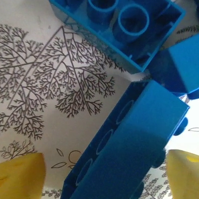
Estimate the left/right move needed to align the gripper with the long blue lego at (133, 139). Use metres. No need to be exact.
right: 0.01 metres
